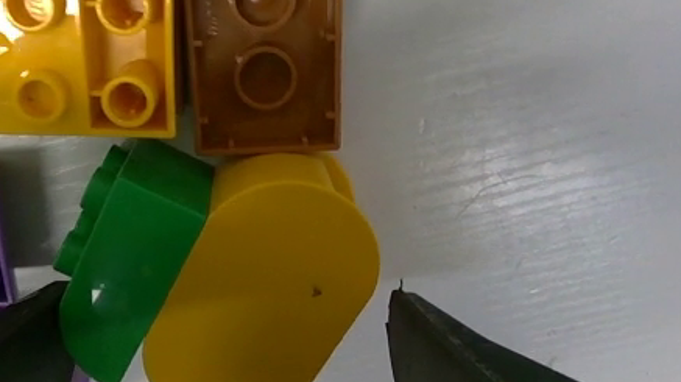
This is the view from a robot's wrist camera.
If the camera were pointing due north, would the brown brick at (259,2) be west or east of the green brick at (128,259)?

east

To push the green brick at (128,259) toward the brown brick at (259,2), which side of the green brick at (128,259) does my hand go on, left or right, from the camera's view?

left

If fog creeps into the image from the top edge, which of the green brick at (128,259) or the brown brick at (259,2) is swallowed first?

the brown brick

